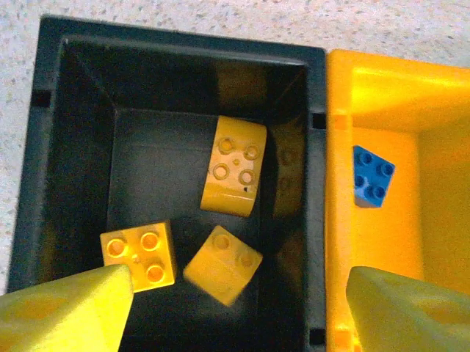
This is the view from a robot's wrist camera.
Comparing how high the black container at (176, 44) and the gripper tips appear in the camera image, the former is higher.
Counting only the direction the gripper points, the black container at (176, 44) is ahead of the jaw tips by 6cm.
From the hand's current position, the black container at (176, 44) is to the left.
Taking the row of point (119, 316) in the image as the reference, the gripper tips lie above it.
